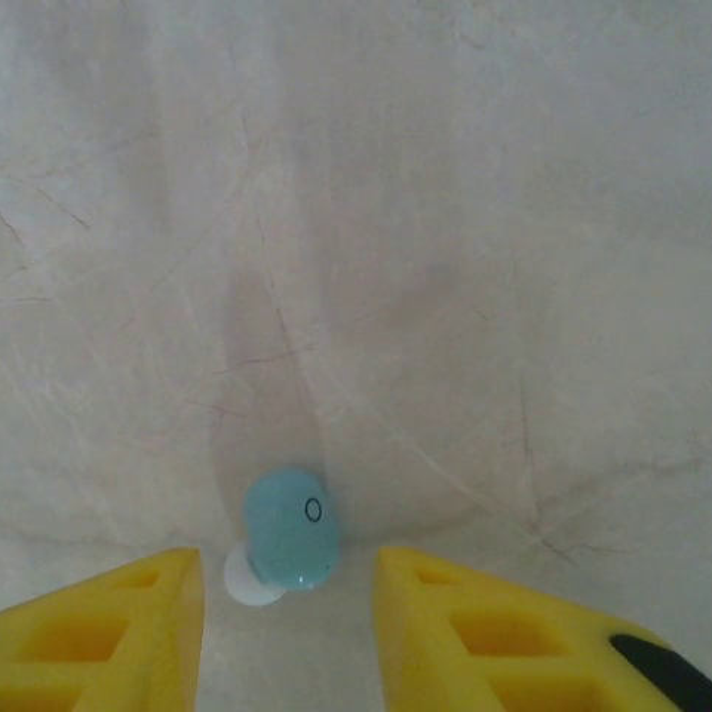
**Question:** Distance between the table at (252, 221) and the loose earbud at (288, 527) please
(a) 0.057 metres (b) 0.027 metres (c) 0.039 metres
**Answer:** a

